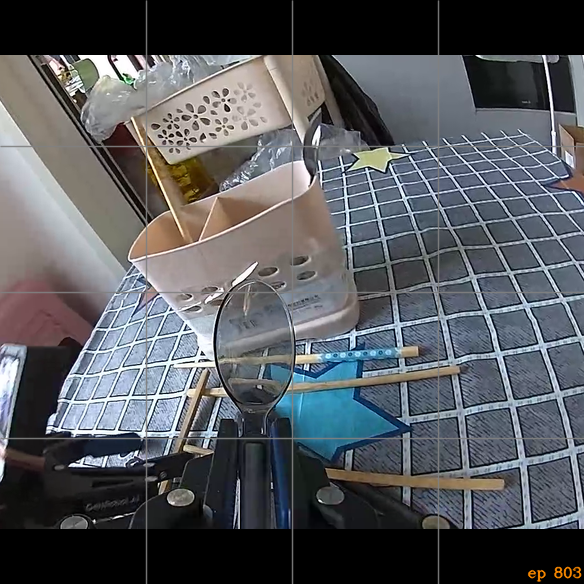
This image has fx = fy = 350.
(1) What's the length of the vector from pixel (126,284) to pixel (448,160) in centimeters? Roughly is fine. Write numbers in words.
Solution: Fifty-six centimetres
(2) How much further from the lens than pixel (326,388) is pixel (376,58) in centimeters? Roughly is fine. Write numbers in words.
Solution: One hundred seventeen centimetres
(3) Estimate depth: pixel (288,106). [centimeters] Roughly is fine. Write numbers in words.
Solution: Fifty-five centimetres
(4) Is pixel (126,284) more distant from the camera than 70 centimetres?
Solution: No
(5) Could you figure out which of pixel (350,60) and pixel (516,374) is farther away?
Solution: Pixel (350,60)
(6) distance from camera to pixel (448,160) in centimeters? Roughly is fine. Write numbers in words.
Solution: Forty-seven centimetres
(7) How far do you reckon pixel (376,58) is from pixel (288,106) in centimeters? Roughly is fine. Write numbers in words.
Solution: One hundred thirty centimetres
